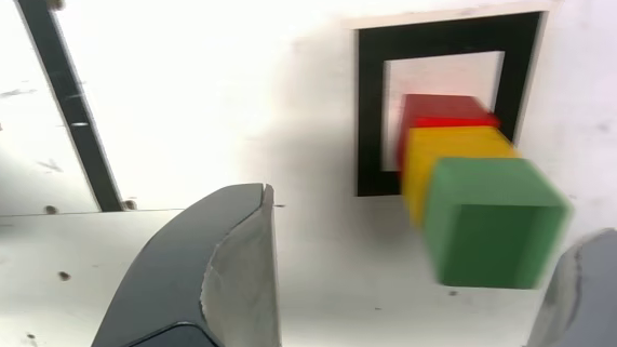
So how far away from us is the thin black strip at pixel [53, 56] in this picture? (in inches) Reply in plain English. I'd say 10 inches.
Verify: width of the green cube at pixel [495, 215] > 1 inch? Yep.
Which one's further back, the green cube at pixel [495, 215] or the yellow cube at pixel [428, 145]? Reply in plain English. The yellow cube, I'd say.
